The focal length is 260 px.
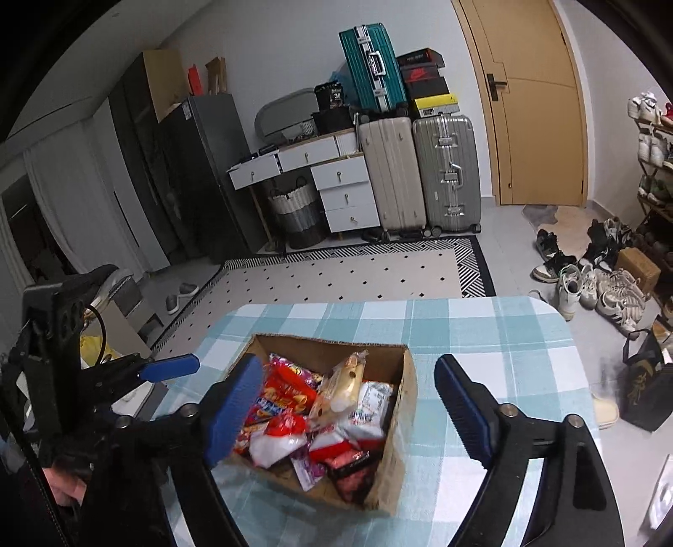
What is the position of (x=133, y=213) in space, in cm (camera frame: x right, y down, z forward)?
(-283.9, -103.3, 239.5)

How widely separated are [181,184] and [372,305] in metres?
2.293

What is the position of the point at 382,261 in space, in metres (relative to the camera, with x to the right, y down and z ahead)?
(0.239, -0.212, 1.769)

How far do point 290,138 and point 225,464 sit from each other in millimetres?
2189

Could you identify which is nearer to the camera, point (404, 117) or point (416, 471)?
point (416, 471)

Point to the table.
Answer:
(505,337)

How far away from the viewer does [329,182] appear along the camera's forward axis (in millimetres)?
1807

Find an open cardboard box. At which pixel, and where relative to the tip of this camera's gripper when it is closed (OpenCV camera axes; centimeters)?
(406, 381), offset (5.8, 5.4, 11.7)

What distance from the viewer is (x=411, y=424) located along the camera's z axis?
10.91 inches

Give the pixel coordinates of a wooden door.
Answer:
(534, 97)

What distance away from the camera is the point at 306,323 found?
0.526 m

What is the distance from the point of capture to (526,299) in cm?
41.8

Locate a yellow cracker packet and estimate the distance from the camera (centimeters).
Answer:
(343, 385), 25.8 centimeters

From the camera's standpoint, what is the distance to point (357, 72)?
1299 millimetres

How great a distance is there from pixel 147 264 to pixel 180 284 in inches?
51.87

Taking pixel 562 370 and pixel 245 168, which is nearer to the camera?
pixel 562 370

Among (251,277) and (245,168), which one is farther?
(251,277)

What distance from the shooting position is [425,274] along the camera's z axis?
5.002ft

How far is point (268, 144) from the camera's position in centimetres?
189.0

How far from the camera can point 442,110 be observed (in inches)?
54.19

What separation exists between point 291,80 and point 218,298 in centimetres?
192.7
